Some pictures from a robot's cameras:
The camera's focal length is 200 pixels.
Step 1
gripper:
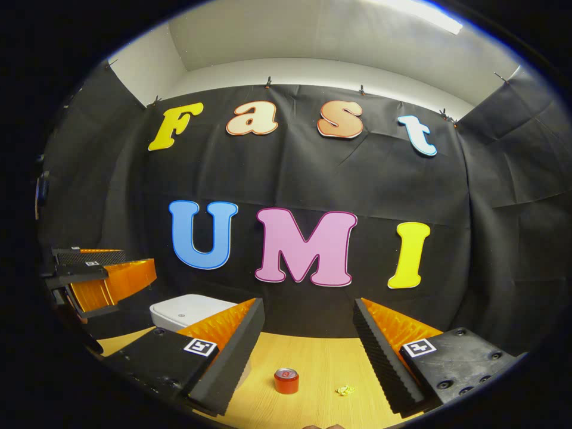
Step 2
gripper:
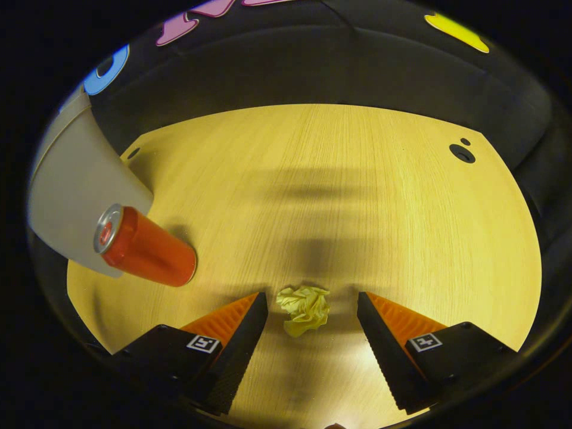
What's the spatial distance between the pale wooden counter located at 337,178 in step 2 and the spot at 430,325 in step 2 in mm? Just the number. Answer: 205
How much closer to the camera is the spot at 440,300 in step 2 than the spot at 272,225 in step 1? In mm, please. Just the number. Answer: 547
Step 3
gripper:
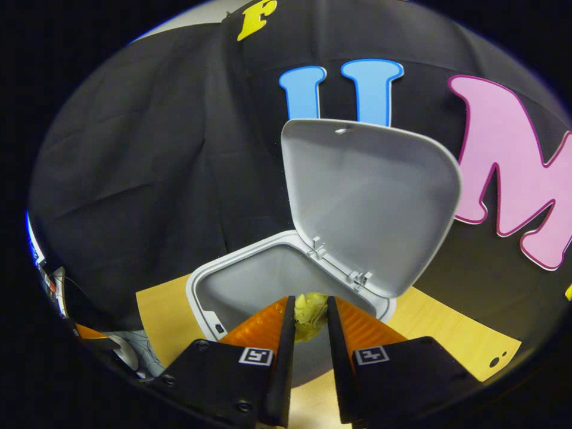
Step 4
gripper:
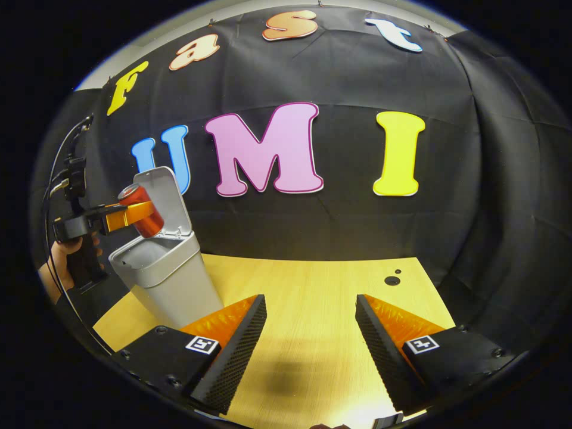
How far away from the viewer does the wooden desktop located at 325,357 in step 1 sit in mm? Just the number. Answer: 499
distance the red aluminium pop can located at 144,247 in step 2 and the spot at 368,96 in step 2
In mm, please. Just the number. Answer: 470
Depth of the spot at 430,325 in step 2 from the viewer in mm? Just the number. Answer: 67
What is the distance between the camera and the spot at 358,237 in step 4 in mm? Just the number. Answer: 625
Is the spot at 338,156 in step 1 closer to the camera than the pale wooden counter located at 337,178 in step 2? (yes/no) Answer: No
